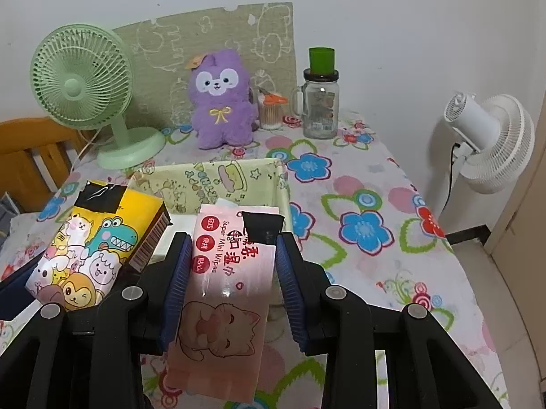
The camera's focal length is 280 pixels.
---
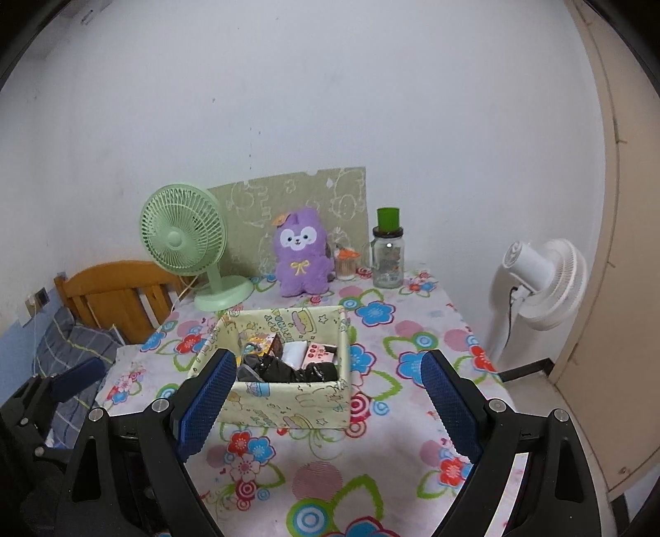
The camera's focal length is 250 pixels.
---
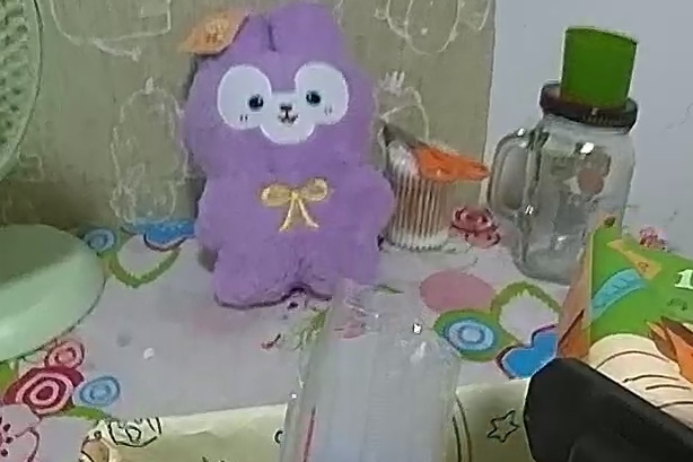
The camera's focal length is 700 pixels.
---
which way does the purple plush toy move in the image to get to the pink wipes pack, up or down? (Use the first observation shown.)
down

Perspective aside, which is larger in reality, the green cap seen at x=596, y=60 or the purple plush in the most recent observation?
purple plush

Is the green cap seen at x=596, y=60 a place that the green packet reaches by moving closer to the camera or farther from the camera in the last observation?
farther

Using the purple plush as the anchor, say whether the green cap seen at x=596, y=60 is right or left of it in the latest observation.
right

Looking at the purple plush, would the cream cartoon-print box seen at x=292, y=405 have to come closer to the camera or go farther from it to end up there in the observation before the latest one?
farther

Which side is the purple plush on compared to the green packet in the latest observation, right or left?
left

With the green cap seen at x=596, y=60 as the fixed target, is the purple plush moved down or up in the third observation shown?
up

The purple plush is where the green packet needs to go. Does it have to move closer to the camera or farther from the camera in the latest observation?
farther

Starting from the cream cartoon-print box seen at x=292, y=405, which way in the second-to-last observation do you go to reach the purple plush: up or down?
up

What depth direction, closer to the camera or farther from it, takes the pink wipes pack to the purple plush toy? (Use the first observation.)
farther

